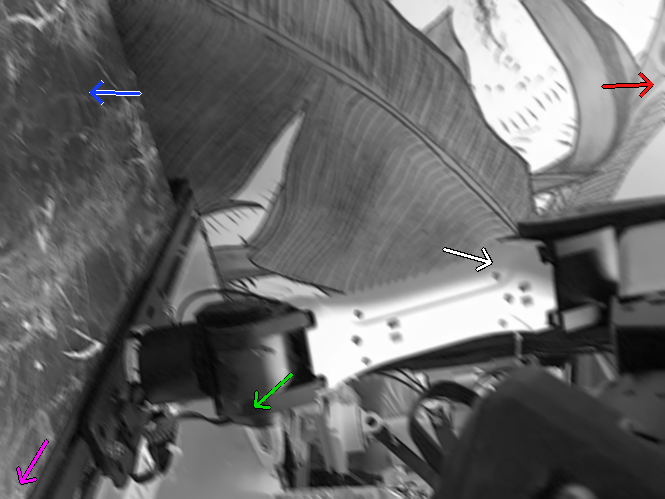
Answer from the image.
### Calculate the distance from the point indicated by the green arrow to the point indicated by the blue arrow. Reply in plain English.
About 11.6in.

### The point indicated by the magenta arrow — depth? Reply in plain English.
It's 11.0in away.

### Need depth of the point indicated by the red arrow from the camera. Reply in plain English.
Approximately 27.0in.

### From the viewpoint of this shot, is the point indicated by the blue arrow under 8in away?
no

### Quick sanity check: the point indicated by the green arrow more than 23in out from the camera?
no

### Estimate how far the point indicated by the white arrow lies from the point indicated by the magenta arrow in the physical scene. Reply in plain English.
Best guess: 14.6in.

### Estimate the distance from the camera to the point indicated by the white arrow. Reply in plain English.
Close to 18.9in.

